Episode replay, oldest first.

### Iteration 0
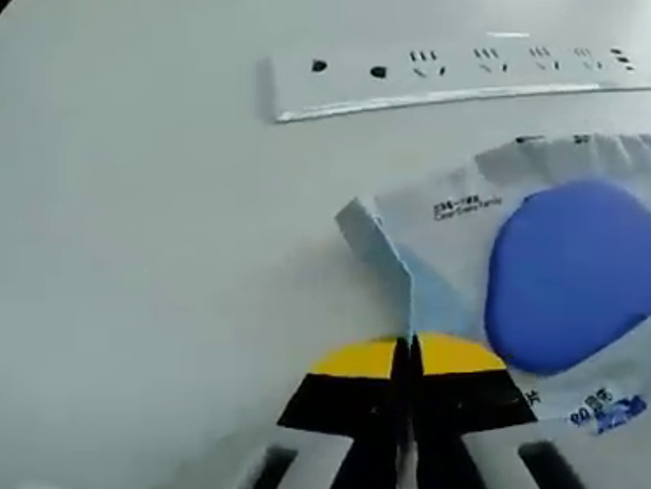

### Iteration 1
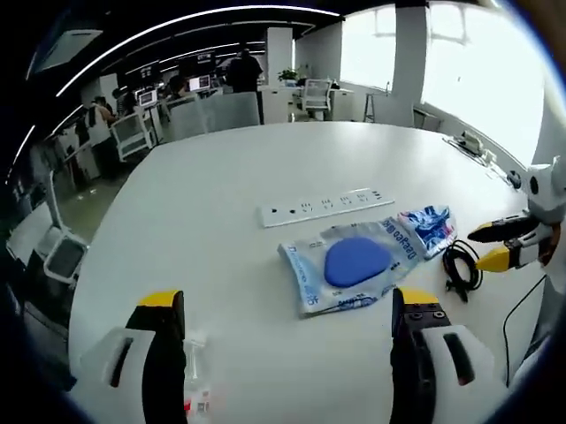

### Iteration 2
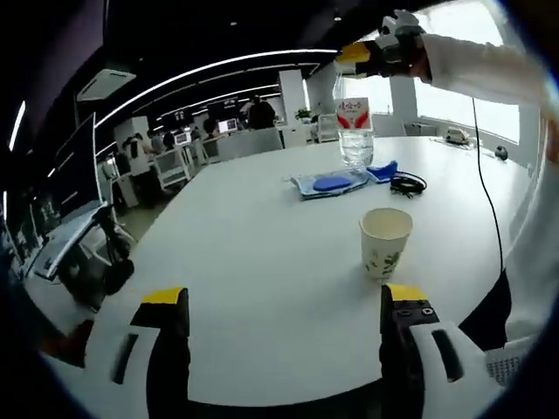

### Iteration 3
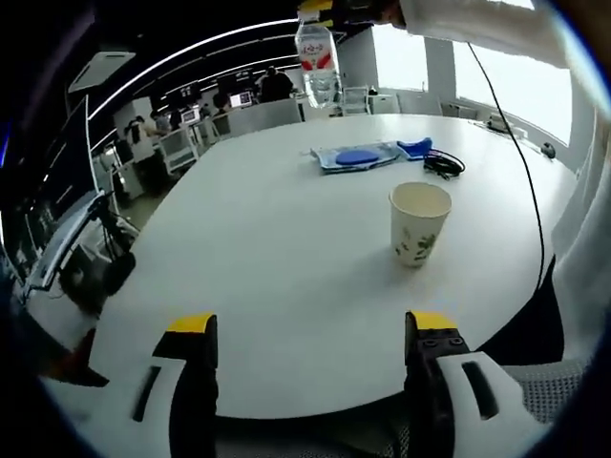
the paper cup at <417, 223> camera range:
17.0 centimeters
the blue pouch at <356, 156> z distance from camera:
45.9 centimeters
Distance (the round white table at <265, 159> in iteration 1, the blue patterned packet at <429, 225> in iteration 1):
42.8 centimeters
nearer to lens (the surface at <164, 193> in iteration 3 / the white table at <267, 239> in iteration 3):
The white table at <267, 239> in iteration 3
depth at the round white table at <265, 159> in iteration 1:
49.8 centimeters
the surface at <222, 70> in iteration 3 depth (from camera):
351.6 centimeters
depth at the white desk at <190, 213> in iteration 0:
15.6 centimeters
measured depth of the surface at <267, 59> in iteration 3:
380.2 centimeters
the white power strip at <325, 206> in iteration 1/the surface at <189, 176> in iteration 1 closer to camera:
The white power strip at <325, 206> in iteration 1
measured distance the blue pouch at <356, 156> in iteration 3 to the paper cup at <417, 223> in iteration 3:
33.4 centimeters
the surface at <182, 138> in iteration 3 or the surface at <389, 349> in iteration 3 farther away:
The surface at <182, 138> in iteration 3
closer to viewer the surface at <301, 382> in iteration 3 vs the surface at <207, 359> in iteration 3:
The surface at <207, 359> in iteration 3
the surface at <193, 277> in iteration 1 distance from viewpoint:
23.7 centimeters
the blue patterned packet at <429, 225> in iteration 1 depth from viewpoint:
27.1 centimeters
